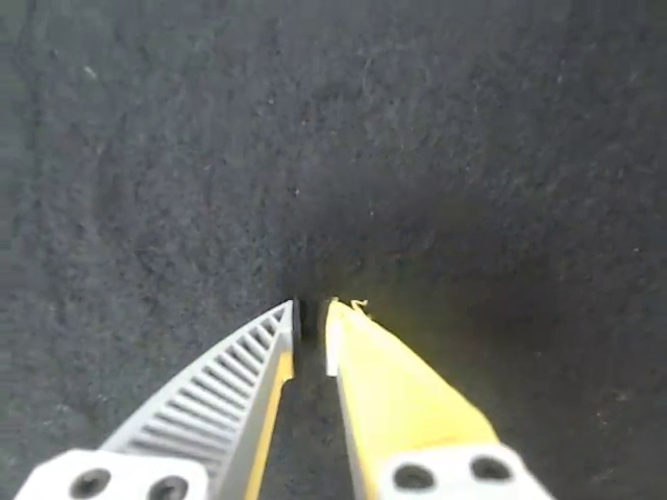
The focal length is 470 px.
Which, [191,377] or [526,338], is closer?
[191,377]

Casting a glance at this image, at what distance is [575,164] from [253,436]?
9.3cm

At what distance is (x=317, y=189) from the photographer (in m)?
0.113

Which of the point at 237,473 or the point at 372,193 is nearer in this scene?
the point at 237,473

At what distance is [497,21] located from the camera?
102 millimetres

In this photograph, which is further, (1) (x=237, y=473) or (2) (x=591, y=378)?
(2) (x=591, y=378)

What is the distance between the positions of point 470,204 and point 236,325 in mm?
66

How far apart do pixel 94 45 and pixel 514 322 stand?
11.9 centimetres

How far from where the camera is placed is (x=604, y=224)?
115 millimetres

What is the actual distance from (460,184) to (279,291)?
0.051 m

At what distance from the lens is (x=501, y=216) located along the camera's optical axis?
11.4cm

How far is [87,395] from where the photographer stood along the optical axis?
5.10 inches

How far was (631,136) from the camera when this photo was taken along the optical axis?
109 millimetres

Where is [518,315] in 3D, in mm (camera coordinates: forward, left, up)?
(122, -50, -18)

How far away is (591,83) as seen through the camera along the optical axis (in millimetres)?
105

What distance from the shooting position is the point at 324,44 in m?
0.103

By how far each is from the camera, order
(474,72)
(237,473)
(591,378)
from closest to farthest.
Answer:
(237,473), (474,72), (591,378)

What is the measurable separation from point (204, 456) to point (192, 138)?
0.068m

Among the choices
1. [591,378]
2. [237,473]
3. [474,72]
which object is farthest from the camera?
[591,378]

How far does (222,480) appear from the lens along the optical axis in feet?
0.241

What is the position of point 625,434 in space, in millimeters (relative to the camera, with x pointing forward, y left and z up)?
(133, -85, -53)

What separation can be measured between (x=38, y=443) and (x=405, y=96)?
0.137 meters

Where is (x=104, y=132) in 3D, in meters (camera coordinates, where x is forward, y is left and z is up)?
(0.109, 0.050, 0.025)
